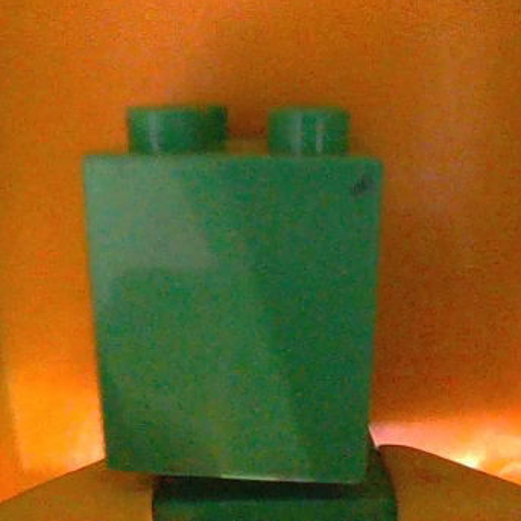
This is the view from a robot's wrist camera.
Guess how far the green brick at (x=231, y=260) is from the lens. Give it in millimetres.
63 mm
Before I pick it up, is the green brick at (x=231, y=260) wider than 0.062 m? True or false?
false
